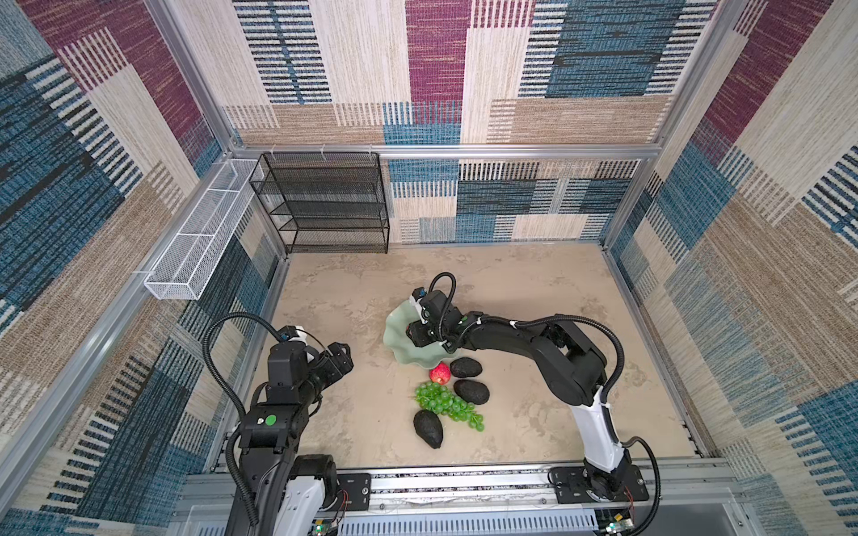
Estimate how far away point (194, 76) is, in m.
0.788
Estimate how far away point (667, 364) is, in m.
0.975
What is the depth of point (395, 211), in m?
1.163
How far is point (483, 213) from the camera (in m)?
1.176
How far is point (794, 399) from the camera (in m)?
0.629
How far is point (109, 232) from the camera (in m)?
0.600
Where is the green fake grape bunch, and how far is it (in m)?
(431, 395), 0.860 m
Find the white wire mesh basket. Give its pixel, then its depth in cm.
(183, 269), 71.6 cm
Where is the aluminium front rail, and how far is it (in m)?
(508, 501), 0.739 m
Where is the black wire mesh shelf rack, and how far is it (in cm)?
(324, 202), 112.7 cm
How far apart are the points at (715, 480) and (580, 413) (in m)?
0.481
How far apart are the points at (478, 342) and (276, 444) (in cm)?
40.1
